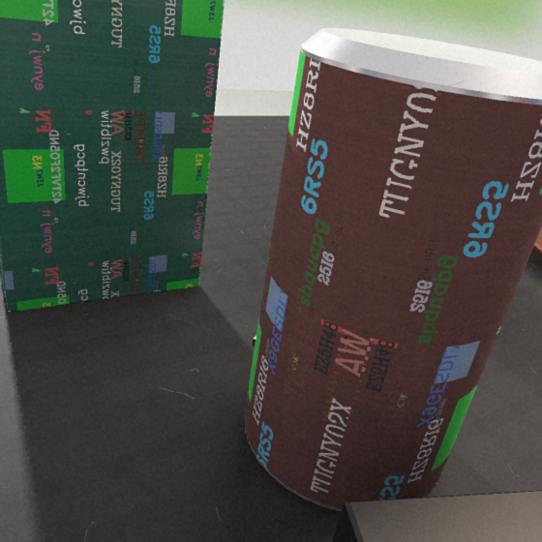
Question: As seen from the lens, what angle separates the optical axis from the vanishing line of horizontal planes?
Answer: 28°

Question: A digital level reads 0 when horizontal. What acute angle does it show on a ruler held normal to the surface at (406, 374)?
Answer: 0°

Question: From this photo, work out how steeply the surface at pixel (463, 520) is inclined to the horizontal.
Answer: 0°

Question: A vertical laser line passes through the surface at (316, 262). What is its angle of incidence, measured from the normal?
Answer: 90°

